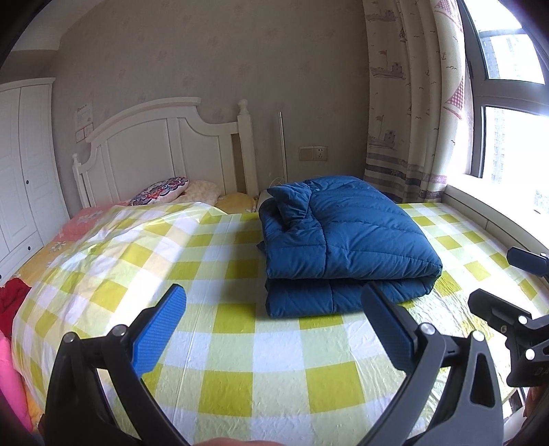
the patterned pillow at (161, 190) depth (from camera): 93 centimeters
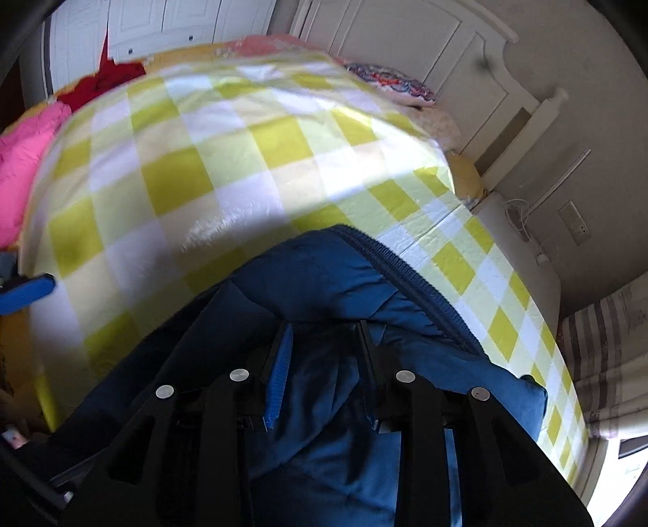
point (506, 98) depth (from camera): 59 centimeters
